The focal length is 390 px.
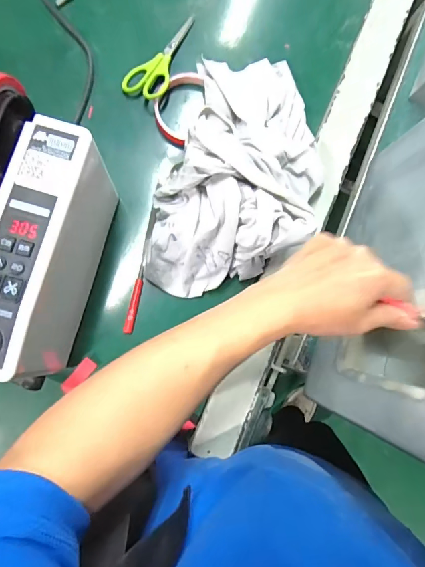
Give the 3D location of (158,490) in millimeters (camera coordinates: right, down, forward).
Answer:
(-52, 199, 377)

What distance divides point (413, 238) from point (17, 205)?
1.068 feet

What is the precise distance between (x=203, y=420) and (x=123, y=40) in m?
0.462

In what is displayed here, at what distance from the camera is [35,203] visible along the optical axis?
1.001 feet

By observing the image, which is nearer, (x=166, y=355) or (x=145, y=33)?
(x=166, y=355)

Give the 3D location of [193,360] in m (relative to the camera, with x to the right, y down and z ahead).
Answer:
(-0.012, 0.048, 0.242)

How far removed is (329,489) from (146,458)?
181 mm

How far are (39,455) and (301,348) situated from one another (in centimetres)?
32.3

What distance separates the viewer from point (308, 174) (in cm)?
44.4

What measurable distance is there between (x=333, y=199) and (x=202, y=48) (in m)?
0.248

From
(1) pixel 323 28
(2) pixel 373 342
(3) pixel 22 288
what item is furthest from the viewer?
(1) pixel 323 28

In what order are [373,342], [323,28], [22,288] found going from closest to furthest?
[22,288], [373,342], [323,28]

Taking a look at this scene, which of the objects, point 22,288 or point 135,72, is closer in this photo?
point 22,288

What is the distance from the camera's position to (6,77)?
0.311 metres

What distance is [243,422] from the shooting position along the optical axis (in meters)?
0.435

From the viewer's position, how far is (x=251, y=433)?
44.2cm

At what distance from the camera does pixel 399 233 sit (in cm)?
36.0

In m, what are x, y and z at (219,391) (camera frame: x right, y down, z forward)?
(0.008, 0.119, 0.432)

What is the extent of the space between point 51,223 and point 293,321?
198 mm

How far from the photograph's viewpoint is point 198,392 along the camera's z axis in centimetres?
24.2

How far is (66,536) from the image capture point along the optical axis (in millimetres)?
197

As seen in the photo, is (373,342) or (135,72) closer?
(373,342)

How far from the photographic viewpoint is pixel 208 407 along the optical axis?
17.14 inches
